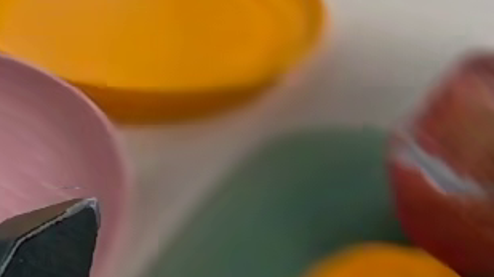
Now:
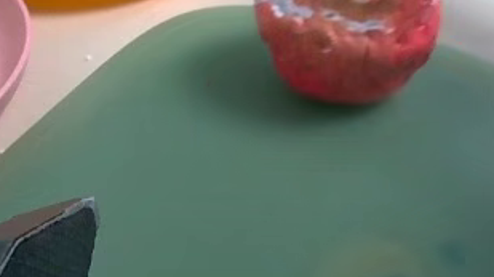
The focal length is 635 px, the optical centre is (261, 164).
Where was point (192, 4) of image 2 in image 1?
[279, 122]
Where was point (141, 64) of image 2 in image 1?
[237, 208]
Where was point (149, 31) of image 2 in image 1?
[239, 160]
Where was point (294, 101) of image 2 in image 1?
hidden
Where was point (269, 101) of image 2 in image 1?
hidden
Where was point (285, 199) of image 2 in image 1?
out of view
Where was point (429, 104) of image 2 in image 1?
out of view
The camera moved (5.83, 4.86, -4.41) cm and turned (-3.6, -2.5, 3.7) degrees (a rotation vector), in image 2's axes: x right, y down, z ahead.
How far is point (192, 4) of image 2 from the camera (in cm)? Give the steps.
Same point in image 1: (279, 122)
Lens distortion: small
Corrected for the turn = (279, 122) rotated by (3.6, 2.5, -3.7) degrees = (303, 80)
Shift in x = 303 - 192 = 111 px
Pixels from centre = 303 - 261 = 42 px
Depth = (focal length * move right - pixels from centre * move ahead) / shift = (635 * 5.83 - 42 * (-4.41)) / 111 = (3702.05 - (-185.22)) / 111 = 3887.27 / 111 = 35.0 cm
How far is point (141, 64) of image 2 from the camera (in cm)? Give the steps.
Same point in image 1: (237, 208)
Lens distortion: small
Corrected for the turn = (237, 208) rotated by (3.6, 2.5, -3.7) degrees = (266, 169)
Shift in x = 266 - 141 = 125 px
Pixels from centre = 266 - 261 = 5 px
Depth = (focal length * move right - pixels from centre * move ahead) / shift = (635 * 5.83 - 5 * (-4.41)) / 125 = (3702.05 - (-22.05)) / 125 = 3724.1 / 125 = 29.8 cm
